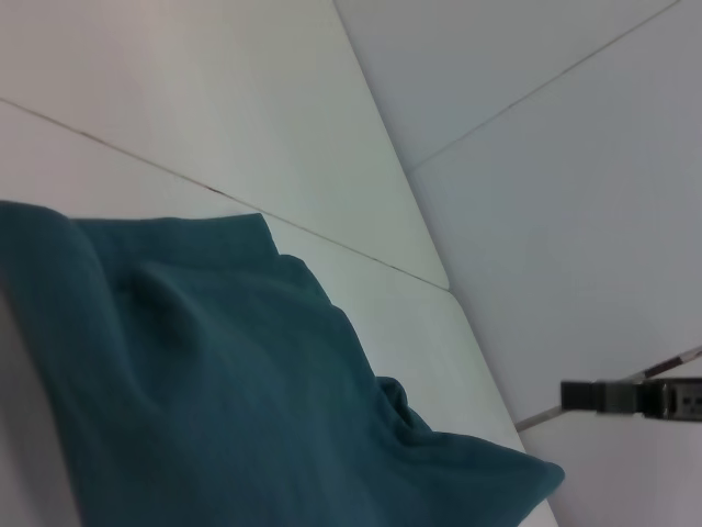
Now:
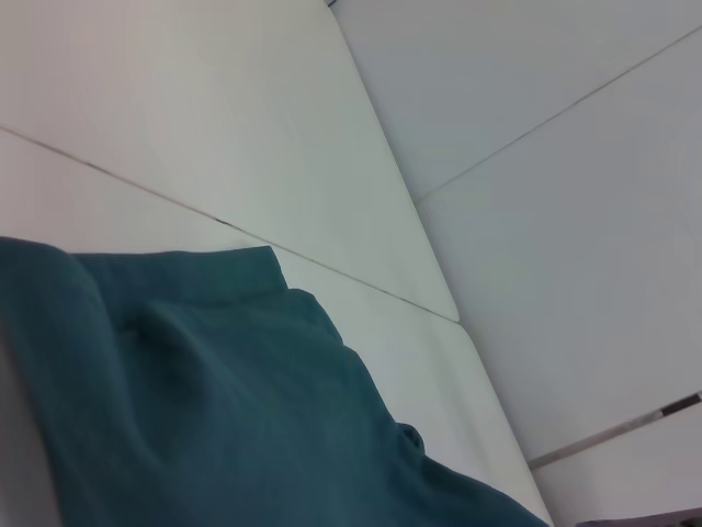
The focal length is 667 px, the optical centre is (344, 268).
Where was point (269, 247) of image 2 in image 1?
[259, 214]
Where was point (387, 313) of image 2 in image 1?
[377, 280]
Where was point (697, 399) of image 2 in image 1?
[678, 361]
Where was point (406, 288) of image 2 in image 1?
[396, 256]
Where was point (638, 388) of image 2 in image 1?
[622, 351]
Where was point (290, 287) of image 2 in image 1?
[280, 253]
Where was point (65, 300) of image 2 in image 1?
[64, 261]
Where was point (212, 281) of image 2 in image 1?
[205, 246]
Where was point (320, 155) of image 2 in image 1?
[312, 126]
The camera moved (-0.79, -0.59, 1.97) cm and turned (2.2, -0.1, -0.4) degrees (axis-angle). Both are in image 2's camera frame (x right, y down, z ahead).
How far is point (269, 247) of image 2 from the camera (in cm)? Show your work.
Same point in image 1: (259, 214)
Lens distortion: small
With the camera's turn undone = (259, 214) rotated by (-2.2, 0.1, 0.4) degrees = (261, 239)
Disparity in x = 261 - 269 = -8 px, too small to triangulate
Estimated depth ≈ 50.3 cm
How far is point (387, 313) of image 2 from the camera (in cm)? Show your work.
Same point in image 1: (377, 280)
Lens distortion: small
With the camera's turn undone = (377, 280) rotated by (-2.2, 0.1, 0.4) degrees = (378, 306)
Disparity in x = 378 - 387 = -9 px, too small to triangulate
Estimated depth ≈ 64.6 cm
